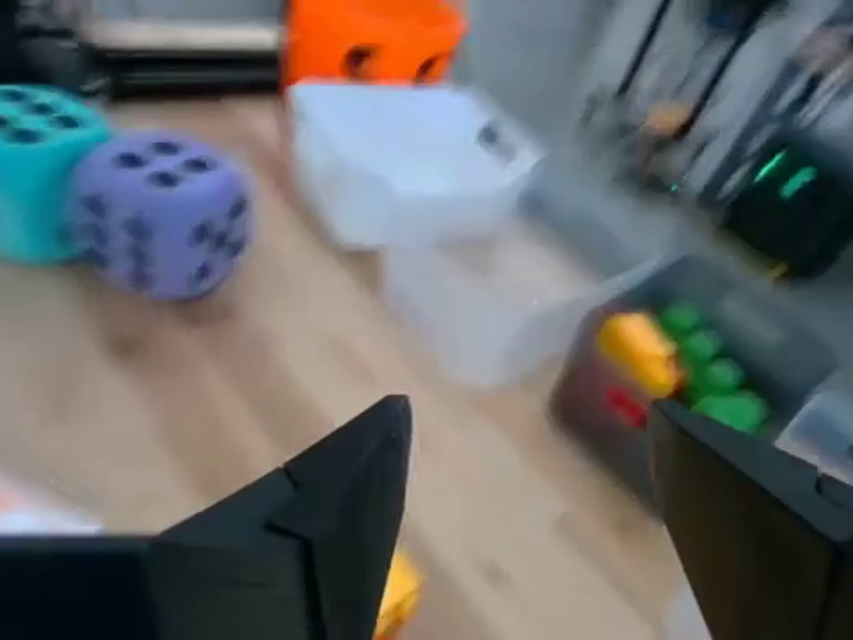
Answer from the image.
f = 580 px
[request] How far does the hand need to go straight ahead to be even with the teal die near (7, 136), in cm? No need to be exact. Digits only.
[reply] 24
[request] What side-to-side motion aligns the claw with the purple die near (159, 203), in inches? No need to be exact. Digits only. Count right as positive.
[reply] -8
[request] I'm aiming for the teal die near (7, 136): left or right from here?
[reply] left
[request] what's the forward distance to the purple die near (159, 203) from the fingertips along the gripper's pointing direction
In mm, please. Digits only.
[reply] 234
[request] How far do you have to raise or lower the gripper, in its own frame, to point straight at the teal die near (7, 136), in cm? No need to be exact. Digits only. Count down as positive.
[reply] -4
